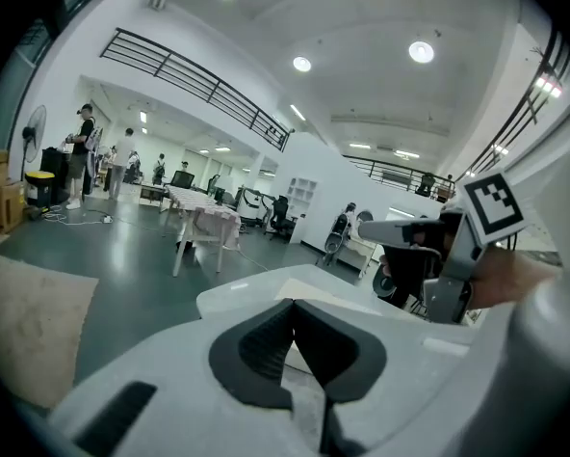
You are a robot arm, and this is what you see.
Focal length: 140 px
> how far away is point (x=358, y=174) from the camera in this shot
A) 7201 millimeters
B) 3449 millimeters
B) 3449 millimeters
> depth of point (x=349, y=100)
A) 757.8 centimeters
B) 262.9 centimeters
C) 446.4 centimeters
C) 446.4 centimeters
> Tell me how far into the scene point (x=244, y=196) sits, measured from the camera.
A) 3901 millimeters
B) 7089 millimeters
A) 3901 millimeters
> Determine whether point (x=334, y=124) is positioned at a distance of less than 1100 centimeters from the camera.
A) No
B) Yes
B) Yes
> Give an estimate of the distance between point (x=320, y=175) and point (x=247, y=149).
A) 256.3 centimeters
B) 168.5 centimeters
A) 256.3 centimeters
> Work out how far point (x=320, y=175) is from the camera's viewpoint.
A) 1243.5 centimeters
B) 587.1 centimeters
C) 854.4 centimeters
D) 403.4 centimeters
D) 403.4 centimeters
